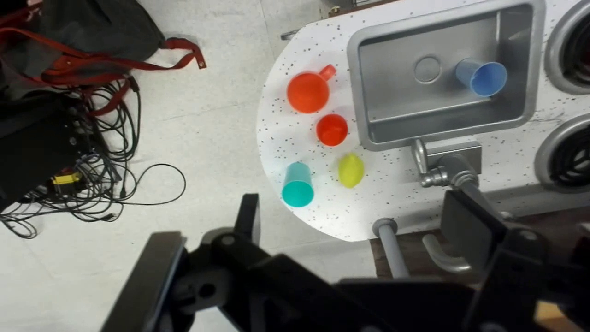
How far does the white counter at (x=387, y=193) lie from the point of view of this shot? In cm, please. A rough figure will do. roughly 56 cm
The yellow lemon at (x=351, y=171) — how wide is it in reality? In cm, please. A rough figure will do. roughly 4 cm
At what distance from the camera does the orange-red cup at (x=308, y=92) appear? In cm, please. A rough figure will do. roughly 45 cm
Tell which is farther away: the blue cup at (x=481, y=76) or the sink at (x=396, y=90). the sink
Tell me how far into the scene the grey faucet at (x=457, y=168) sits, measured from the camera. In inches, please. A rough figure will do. roughly 19 in
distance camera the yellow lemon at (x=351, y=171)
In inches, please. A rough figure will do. roughly 20 in
